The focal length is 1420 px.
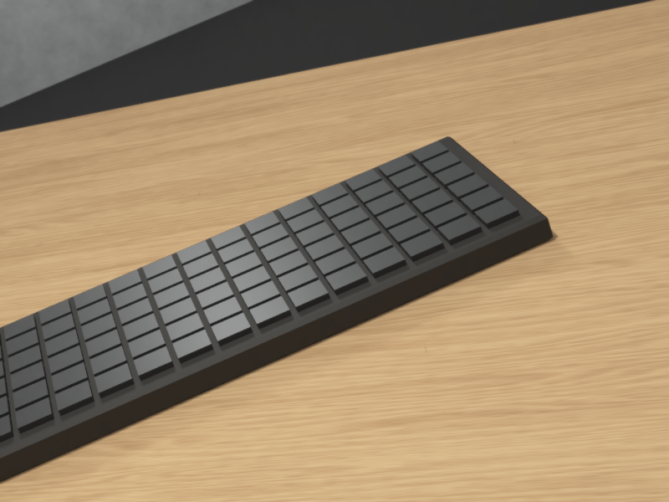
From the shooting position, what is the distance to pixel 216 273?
692mm

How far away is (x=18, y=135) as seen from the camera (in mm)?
1054

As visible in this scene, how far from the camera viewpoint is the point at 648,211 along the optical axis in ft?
2.11

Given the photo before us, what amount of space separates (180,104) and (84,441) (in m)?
0.42

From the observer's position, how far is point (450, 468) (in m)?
0.52

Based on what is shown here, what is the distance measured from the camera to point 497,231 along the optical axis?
0.64 meters

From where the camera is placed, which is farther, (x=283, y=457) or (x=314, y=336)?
(x=314, y=336)

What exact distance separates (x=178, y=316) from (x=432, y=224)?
12.7cm

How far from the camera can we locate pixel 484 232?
2.116 ft

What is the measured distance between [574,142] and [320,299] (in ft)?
0.59

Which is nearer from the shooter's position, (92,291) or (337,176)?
(92,291)

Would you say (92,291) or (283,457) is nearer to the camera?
(283,457)

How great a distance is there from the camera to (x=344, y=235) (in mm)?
682

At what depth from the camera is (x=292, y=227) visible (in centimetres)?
71.0

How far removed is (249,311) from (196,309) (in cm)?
3.3

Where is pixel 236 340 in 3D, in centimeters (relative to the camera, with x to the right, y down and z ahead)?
(-4.4, 4.0, 63.1)

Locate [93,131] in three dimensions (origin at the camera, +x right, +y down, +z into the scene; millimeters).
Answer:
(-171, -85, 1005)
